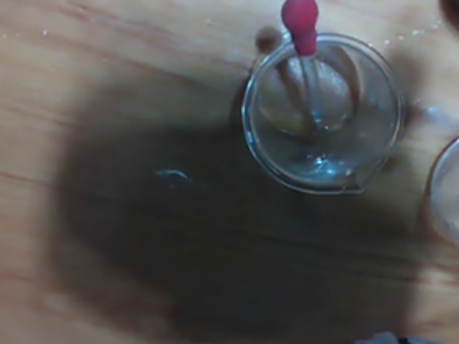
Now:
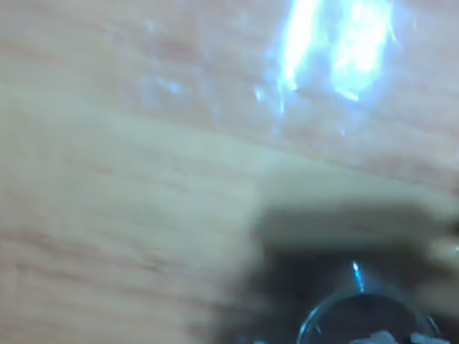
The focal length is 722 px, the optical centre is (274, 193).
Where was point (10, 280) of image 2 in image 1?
out of view
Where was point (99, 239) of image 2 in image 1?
out of view
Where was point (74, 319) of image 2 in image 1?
out of view
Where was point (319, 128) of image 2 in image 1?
out of view
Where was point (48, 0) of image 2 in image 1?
out of view
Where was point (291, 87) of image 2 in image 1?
out of view
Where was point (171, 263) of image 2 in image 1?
[101, 11]
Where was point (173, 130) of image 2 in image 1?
out of view
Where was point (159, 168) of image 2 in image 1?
out of view
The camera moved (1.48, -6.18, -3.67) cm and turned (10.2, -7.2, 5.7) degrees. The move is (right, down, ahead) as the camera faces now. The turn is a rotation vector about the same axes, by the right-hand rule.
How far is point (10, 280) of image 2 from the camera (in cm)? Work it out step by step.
Match in image 1: out of view, so can't triangulate
Depth ≈ 44.7 cm
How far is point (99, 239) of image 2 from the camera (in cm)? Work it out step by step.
Match in image 1: out of view, so can't triangulate
Depth ≈ 44.1 cm
